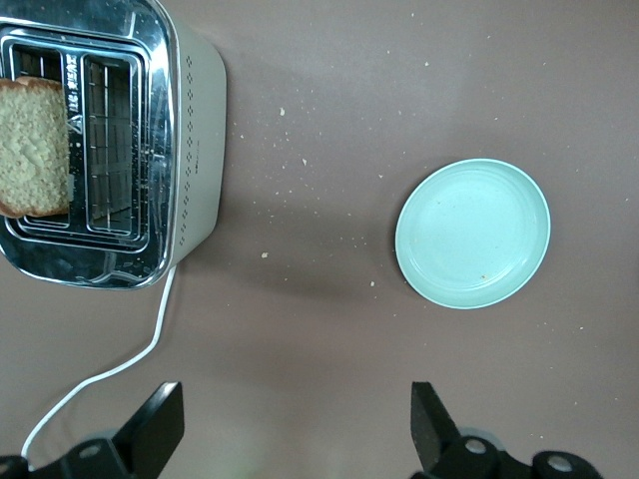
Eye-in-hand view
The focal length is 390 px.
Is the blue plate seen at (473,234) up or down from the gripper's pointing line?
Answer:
up
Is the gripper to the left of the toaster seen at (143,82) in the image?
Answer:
no
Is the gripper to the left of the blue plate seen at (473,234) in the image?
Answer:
yes
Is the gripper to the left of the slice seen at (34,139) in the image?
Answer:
no
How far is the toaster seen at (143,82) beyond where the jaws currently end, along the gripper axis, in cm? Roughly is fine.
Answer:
14 centimetres
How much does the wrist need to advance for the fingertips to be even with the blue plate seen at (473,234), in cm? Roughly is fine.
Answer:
35 centimetres
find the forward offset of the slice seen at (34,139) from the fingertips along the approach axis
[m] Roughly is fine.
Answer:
0.14 metres
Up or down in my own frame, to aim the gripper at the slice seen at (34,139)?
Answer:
up
